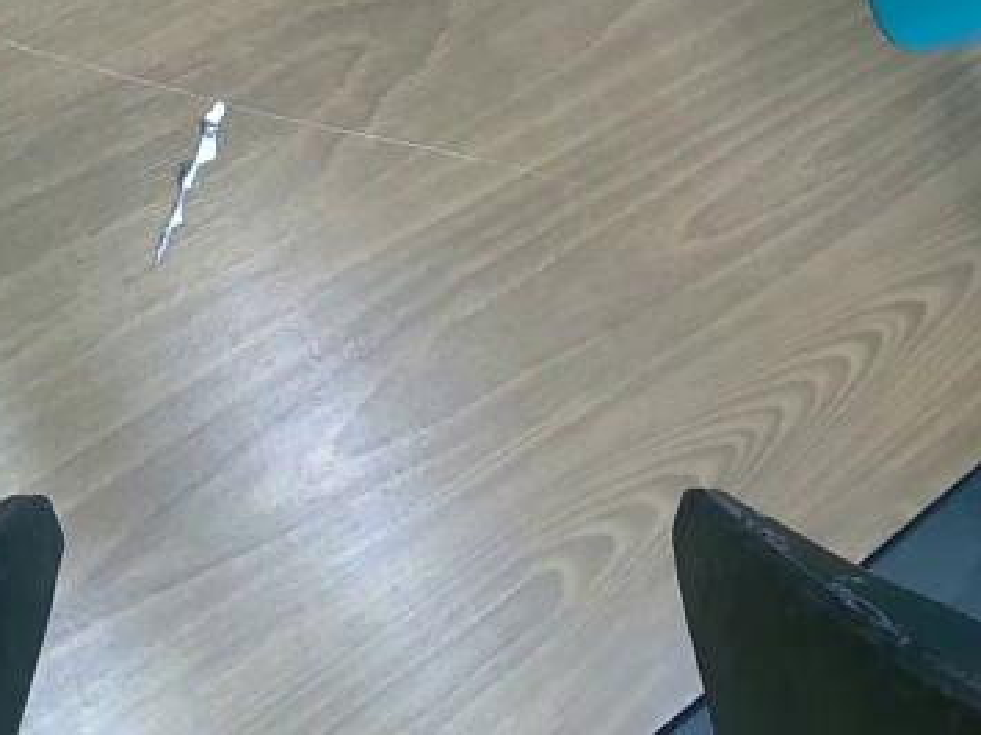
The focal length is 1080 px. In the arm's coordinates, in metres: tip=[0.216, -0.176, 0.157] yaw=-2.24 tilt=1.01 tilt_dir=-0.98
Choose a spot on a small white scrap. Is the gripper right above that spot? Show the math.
Small white scrap: at (186, 186)
Spot straight below the gripper: (119, 485)
Offset right in the picture ≈ 0.017 m
Offset up in the picture ≈ 0.081 m
Picture right, in the arm's axes = (cos(yaw), sin(yaw)) = (cos(-2.24), sin(-2.24)) = (-0.620, -0.784)
Picture up, in the arm's axes = (-sin(yaw), cos(yaw)) = (0.784, -0.620)
Move = offset right * picture right + offset up * picture up = 0.017 * (-0.620, -0.784) + 0.081 * (0.784, -0.620) = (0.053, -0.064) m
Target = tip + move = (0.216, -0.176) + (0.053, -0.064) = (0.269, -0.240) m
Length of the move = sqrt(0.053^2 + (-0.064)^2) = 0.083 m
Lined up (within 0.02 m)? 0.083 >= 0.02, so no
